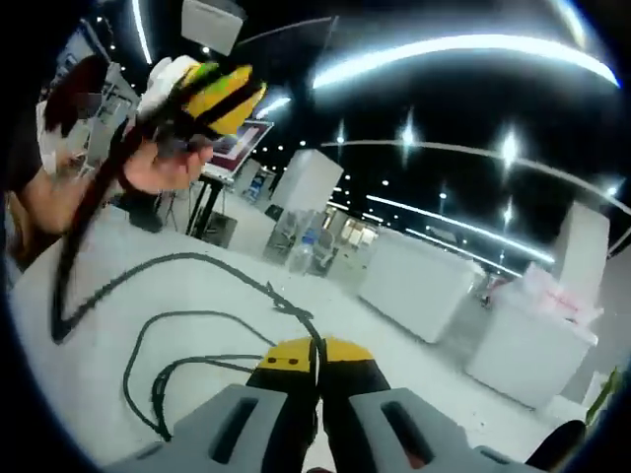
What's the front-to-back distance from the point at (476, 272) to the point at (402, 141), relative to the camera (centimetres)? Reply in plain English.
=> It's 243 centimeters deeper.
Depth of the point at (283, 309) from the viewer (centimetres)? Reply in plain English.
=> 39 centimeters.
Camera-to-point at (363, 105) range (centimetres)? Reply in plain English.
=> Maybe 281 centimeters.
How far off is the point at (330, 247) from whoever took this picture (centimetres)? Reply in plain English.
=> Roughly 335 centimeters from the viewpoint.
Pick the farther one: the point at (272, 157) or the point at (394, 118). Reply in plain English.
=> That's the point at (272, 157).
